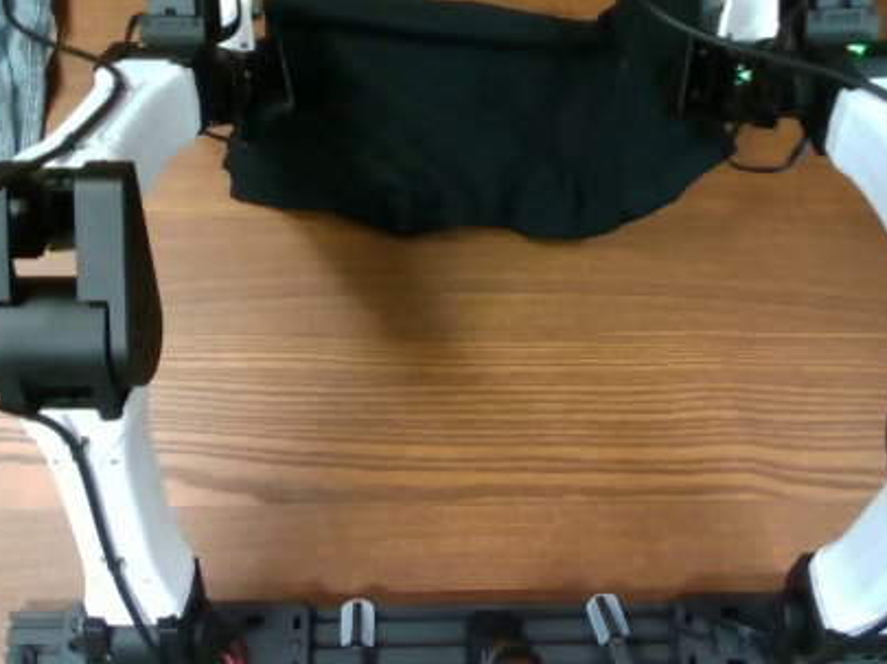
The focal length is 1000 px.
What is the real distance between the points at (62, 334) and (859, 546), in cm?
49.0
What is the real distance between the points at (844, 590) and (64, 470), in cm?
49.5
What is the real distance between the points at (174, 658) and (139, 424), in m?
0.19
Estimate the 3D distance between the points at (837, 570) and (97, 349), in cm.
48.4
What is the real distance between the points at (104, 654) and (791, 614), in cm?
47.7
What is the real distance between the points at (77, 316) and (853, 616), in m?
0.51
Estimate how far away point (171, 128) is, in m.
0.68
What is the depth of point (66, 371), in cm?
54.2
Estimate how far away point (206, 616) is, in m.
0.71
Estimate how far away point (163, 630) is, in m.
0.67
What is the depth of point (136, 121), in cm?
61.6
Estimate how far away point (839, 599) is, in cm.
65.3
